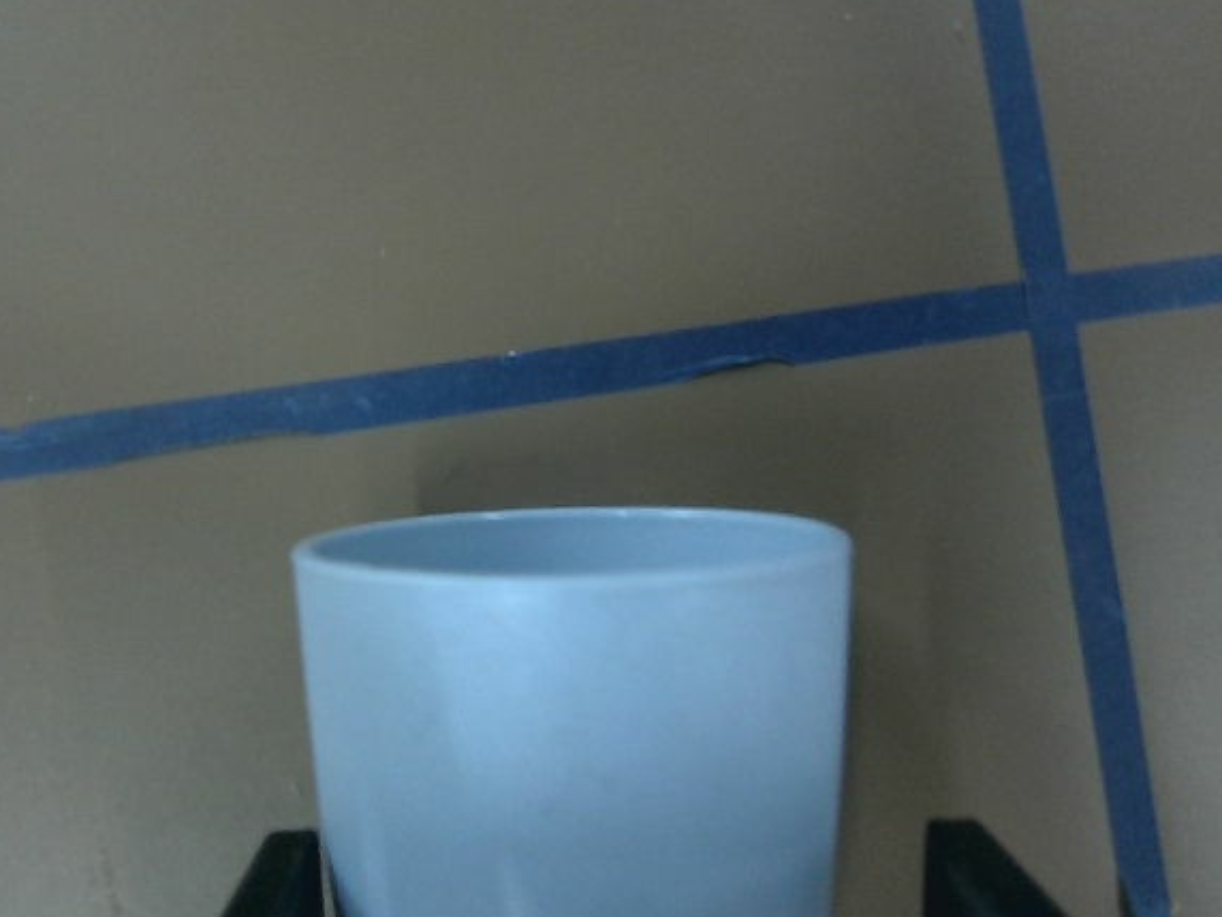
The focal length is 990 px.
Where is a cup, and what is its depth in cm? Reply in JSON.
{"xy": [577, 710], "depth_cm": 11.9}
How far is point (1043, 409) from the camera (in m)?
0.192
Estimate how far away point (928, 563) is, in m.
0.189
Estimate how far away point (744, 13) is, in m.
0.189
